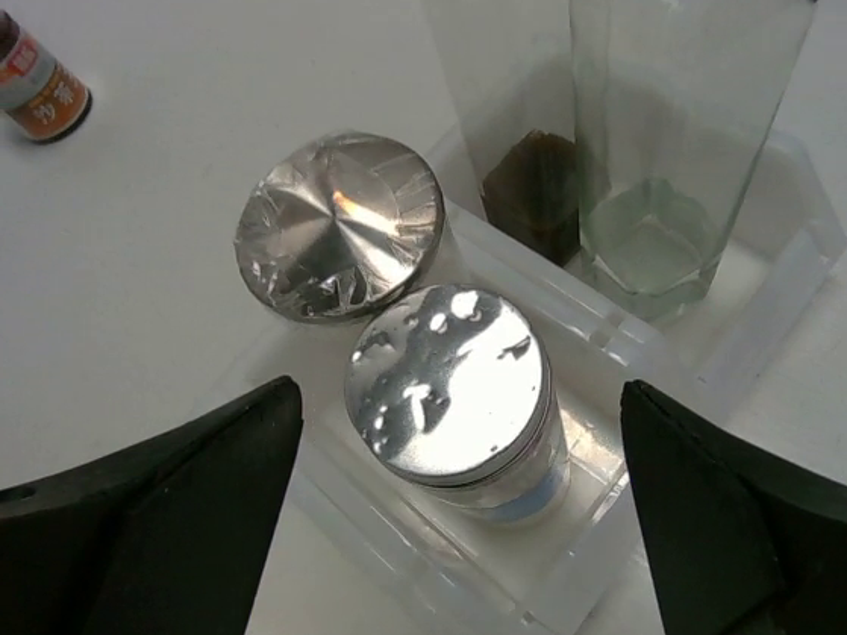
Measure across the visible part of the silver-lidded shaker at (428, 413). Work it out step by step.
Real size ≈ 5.5 cm
Edges: (355, 428), (554, 388)
Apparent size = sqrt((554 - 355)^2 + (428 - 388)^2) = 203 px
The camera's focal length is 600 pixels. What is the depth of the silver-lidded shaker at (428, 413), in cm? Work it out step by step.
Depth = focal length * real size / apparent size = 600 * 5.5 / 203 = 16.3 cm
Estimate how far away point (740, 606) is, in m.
0.081
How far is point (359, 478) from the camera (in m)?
0.307
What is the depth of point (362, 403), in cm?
16.4
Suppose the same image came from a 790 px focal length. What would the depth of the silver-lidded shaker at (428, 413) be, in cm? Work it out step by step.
Depth = focal length * real size / apparent size = 790 * 5.5 / 203 = 21.4 cm
